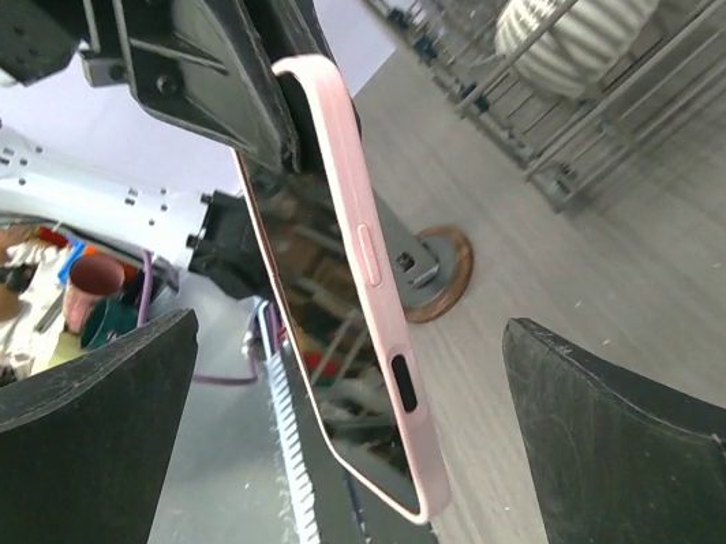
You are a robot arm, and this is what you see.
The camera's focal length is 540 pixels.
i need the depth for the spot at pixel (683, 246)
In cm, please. 33.4 centimetres
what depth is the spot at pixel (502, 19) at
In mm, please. 349 millimetres
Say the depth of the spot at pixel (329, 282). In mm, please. 170 millimetres
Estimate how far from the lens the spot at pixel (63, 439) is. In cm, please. 8.3 centimetres
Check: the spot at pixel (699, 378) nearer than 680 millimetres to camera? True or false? True
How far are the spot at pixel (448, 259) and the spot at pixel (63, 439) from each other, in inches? 15.7 inches
